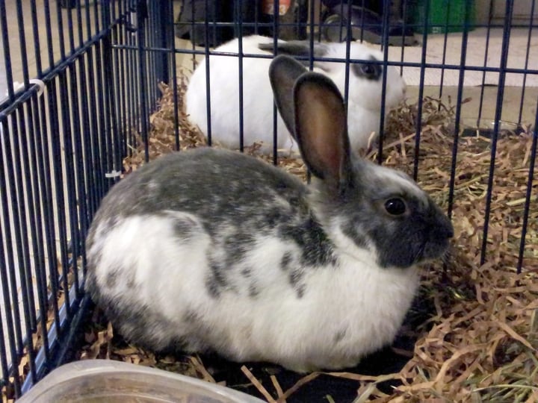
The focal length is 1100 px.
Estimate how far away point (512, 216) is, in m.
1.37
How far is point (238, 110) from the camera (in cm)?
158.0
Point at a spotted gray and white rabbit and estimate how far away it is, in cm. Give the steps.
Pixel: (265, 244)
Opposite edges: (89, 271), (447, 220)
Apparent size = √((447 - 89)² + (271 - 220)²) = 362 px
Real size ≈ 35.3 cm
Distance from the camera = focal length · real size / apparent size = 1100 · 35.3 / 362 = 107.3 cm
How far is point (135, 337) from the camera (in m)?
1.11
